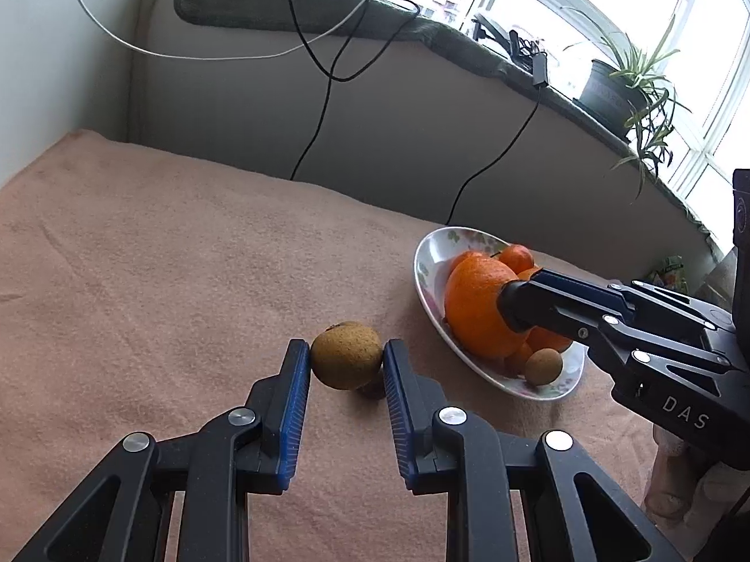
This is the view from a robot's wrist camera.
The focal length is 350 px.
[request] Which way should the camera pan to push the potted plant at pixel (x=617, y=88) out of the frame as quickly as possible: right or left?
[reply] left
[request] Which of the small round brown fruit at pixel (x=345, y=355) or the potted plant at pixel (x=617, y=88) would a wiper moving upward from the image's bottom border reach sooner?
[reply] the small round brown fruit
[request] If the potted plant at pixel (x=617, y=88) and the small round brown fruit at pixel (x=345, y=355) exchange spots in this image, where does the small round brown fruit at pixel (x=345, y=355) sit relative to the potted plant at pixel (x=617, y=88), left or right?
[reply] right
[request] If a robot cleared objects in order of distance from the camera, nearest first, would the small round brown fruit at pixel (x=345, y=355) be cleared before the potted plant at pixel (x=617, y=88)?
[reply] yes
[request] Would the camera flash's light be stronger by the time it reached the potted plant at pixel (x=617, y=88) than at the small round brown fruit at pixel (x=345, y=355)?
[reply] no
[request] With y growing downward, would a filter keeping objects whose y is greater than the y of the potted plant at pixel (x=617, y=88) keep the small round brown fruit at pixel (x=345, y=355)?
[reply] yes
